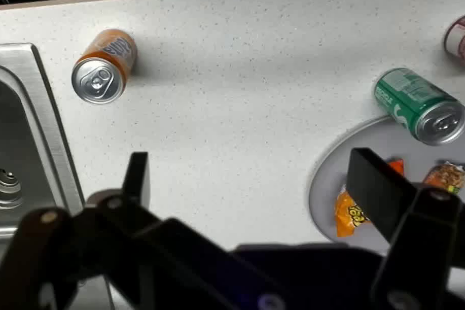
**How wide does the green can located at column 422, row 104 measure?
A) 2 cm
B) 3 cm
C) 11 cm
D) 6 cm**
D) 6 cm

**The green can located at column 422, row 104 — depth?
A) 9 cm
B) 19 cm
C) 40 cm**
C) 40 cm

